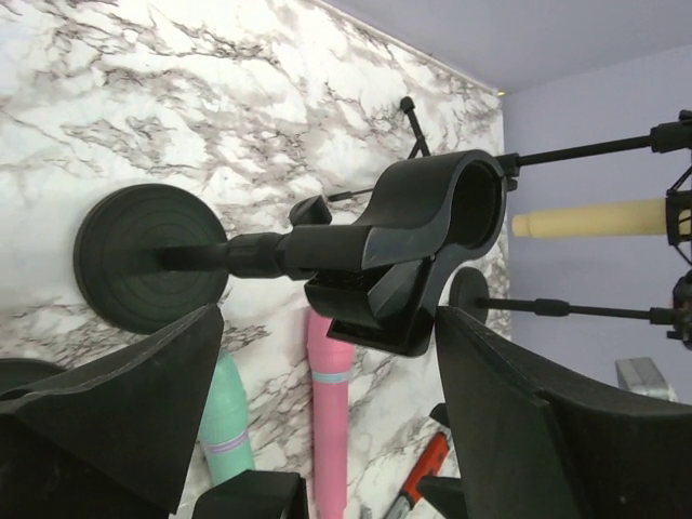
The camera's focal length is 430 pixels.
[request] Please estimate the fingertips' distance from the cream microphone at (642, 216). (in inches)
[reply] Approximately 14.5 inches.
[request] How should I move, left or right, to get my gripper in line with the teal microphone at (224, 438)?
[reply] Left.
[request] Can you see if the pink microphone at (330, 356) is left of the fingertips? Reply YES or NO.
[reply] YES.
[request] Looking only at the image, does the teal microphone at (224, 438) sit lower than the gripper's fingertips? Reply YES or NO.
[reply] YES.
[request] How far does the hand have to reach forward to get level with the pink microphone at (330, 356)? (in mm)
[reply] Approximately 105 millimeters.
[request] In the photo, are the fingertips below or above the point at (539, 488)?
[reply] Above.
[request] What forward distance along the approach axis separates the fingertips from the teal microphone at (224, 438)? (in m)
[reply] Approximately 0.019 meters.
